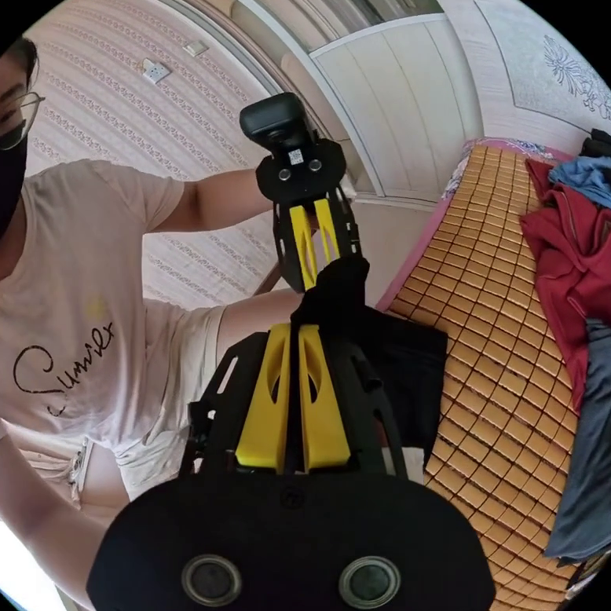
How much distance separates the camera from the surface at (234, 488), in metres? I'd say 0.040 metres.
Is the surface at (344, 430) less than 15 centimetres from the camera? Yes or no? yes
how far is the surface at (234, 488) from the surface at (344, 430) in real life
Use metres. I get 0.038 metres.
